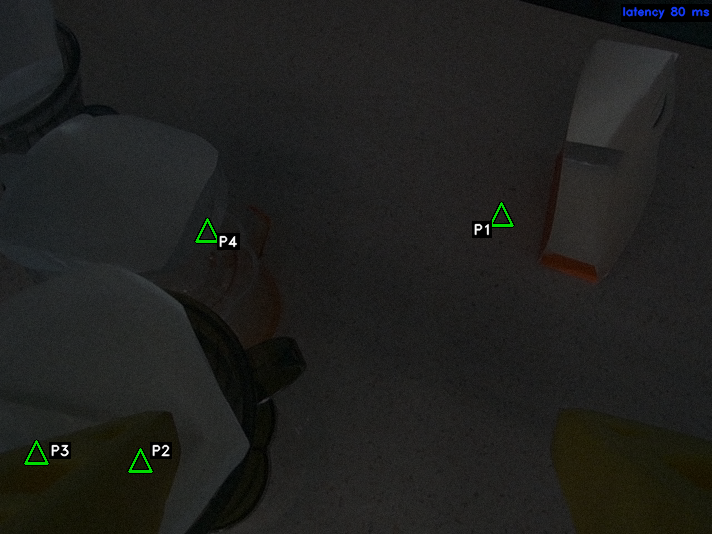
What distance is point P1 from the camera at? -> Approximately 0.406 meters.
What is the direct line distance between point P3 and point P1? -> Approximately 0.392 meters.
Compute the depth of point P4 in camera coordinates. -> Approximately 0.205 meters.
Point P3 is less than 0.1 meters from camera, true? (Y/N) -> Y.
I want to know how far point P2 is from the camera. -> Approximately 0.080 meters.
